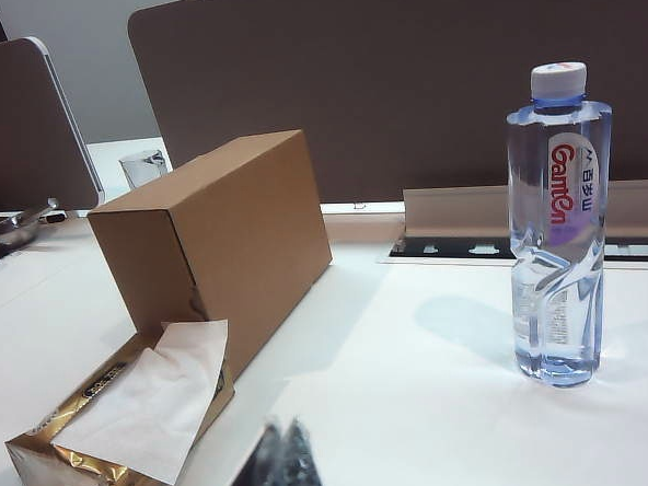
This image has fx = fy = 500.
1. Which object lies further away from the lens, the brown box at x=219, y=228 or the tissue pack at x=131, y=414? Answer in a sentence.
The brown box lies farther out.
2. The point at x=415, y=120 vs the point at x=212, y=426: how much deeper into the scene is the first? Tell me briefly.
By about 24.1 cm.
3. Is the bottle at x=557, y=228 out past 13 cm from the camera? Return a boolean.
true
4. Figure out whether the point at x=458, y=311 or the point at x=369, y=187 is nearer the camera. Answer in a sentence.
It looks like the point at x=458, y=311 is nearer.
